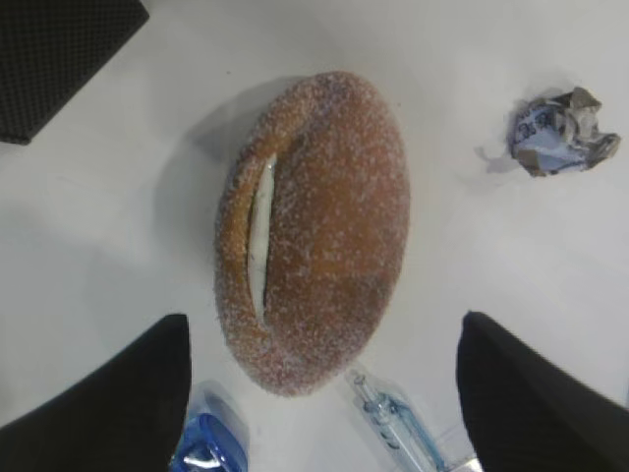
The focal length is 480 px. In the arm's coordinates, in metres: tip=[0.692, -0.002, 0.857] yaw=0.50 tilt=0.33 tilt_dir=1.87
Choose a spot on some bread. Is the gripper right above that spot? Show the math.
Bread: pixel (341, 194)
Going straight down, the gripper lands at: (318, 327)
Gap right in the image ≈ 0.005 m
Gap up in the image ≈ 0.039 m
Image right, in the arm's axes = (cos(yaw), sin(yaw)) = (cos(0.50), sin(0.50)) = (0.878, 0.479)
Image up, in the arm's axes = (-sin(yaw), cos(yaw)) = (-0.479, 0.878)
Move = gap right × image right + gap up × image up = 0.005 × (0.878, 0.479) + 0.039 × (-0.479, 0.878) = (-0.014, 0.037) m
Goal = tip + move = (0.692, -0.002) + (-0.014, 0.037) = (0.678, 0.035) m
Distance to move = √((-0.014)² + 0.037²) = 0.040 m
Lined up (within 0.02 m)? 0.040 ≥ 0.02, so no
